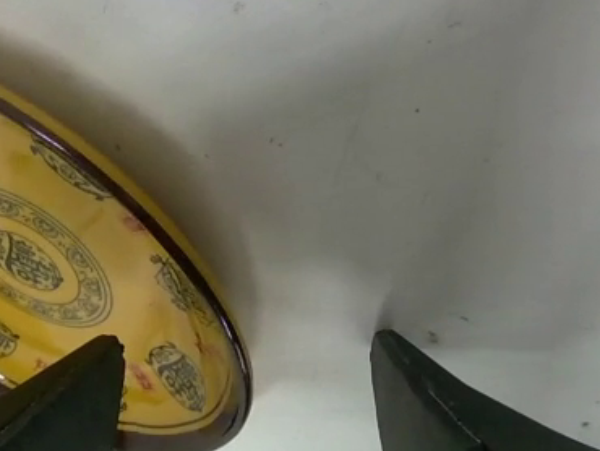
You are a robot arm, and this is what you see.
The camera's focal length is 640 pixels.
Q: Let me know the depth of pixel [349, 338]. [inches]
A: About 6 in
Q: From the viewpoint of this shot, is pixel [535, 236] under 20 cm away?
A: Yes
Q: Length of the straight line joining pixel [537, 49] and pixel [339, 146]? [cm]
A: About 4 cm
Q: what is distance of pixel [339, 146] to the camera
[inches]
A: About 5 in
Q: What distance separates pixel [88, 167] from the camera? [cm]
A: About 13 cm
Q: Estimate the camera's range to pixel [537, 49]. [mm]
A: About 92 mm
